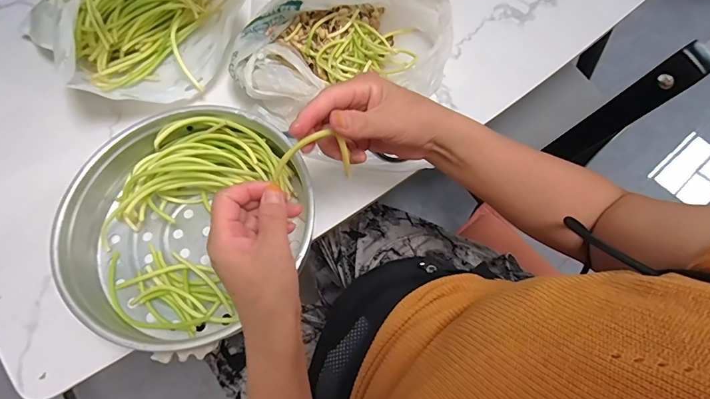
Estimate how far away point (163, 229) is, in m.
0.40
